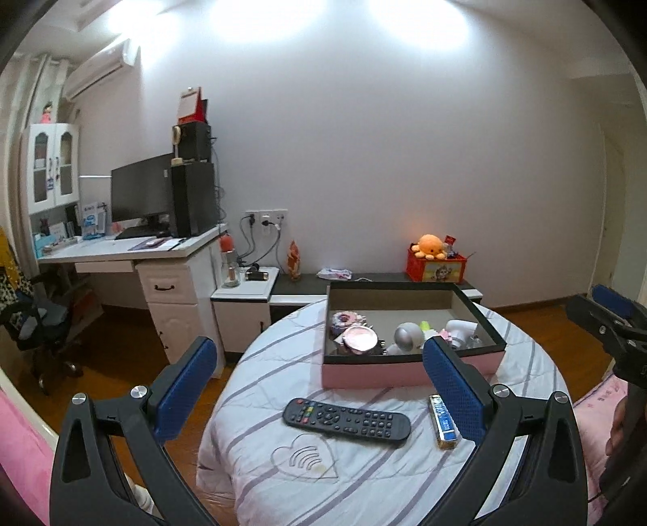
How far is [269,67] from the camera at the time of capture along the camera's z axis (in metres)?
1.081

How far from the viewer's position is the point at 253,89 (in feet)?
3.706

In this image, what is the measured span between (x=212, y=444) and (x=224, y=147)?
1420 millimetres

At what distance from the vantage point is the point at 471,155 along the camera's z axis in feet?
4.085

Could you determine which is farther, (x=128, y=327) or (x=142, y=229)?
(x=128, y=327)

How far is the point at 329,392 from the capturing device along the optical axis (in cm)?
29.9

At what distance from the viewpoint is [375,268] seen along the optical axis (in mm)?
1506

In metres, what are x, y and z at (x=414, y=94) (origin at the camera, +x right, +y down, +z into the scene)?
(0.576, -1.008, 1.131)

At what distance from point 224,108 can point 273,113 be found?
0.304 meters

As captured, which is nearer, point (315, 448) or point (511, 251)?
point (315, 448)

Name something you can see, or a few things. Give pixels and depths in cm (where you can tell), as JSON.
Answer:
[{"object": "office chair", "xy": [40, 323]}, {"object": "pink round case", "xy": [359, 336]}, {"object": "blue-and-gold bar", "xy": [444, 421], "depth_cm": 22.3}, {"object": "white striped cloth", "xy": [323, 477], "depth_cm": 18.0}, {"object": "pink box", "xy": [408, 374], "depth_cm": 29.3}, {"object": "white desk", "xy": [133, 253], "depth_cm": 89.6}]

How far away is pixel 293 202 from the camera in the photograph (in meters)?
1.368

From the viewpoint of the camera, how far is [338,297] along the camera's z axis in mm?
502

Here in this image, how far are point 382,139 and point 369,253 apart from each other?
0.679m

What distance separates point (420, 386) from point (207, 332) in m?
1.039

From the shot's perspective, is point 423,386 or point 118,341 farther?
point 118,341

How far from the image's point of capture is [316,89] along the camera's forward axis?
113.9 centimetres

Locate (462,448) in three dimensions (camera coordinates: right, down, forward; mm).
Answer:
(165, 206, 189)
